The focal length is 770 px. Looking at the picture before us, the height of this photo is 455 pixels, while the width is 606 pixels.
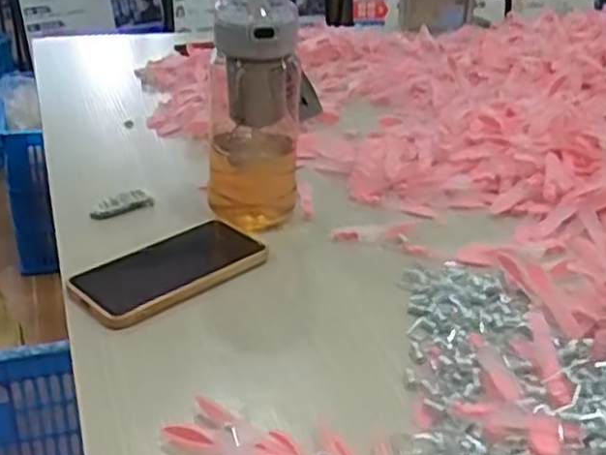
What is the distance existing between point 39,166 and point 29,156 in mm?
37

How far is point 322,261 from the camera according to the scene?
65.8cm

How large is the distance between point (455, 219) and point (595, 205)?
0.420ft

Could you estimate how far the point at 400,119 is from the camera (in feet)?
3.087

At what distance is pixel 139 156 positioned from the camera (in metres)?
0.897

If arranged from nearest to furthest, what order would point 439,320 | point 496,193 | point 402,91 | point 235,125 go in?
point 439,320 → point 235,125 → point 496,193 → point 402,91

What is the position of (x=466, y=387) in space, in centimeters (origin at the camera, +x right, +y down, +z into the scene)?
(10.8, 10.6, 51.5)

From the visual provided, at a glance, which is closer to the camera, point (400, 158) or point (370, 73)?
point (400, 158)

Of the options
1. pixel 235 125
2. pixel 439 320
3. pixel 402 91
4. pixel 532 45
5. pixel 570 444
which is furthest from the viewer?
pixel 532 45

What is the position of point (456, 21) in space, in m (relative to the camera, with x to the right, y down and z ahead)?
(0.250, -0.335, 1.262)

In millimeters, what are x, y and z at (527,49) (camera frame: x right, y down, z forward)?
(314, -249, 1090)

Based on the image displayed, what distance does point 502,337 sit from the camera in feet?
1.869

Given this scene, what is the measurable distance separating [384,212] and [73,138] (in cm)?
41.5

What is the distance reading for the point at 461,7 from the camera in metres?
1.268

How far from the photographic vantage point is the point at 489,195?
75.4 centimetres

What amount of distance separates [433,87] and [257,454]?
68.0 centimetres

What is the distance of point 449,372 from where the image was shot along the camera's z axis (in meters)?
0.525

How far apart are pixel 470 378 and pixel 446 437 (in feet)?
0.200

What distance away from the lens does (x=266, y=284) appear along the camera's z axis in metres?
0.623

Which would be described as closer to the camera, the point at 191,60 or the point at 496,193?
the point at 496,193

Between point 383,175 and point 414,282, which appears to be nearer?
point 414,282

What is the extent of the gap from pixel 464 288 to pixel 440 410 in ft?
0.465

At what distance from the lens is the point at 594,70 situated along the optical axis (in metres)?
1.025
